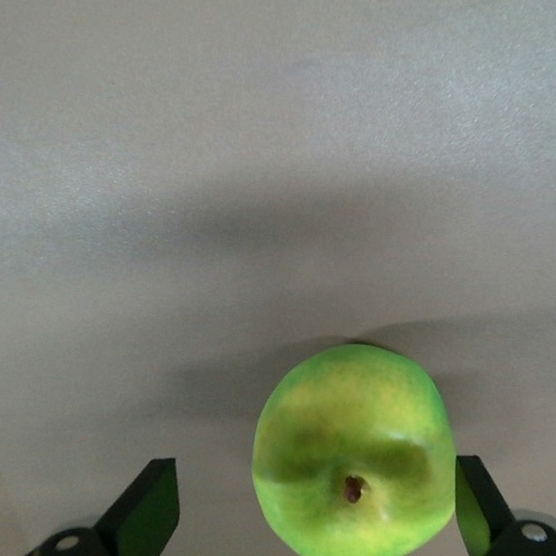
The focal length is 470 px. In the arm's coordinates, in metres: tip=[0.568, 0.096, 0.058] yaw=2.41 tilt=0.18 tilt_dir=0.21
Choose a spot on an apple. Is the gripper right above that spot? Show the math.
Apple: at (354, 450)
Where the gripper would land: (316, 466)
Gap right in the picture ≈ 0.013 m
Gap up in the picture ≈ 0.011 m
Picture right, in the arm's axes = (cos(yaw), sin(yaw)) = (cos(2.41), sin(2.41)) = (-0.744, 0.668)
Picture up, in the arm's axes = (-sin(yaw), cos(yaw)) = (-0.668, -0.744)
Move = gap right * picture right + gap up * picture up = 0.013 * (-0.744, 0.668) + 0.011 * (-0.668, -0.744) = (-0.017, 0.001) m
New position = tip + move = (0.568, 0.096) + (-0.017, 0.001) = (0.551, 0.097) m
Length of the move = sqrt((-0.017)^2 + 0.001^2) = 0.017 m
Lined up (within 0.02 m)? 0.017 < 0.02, so yes
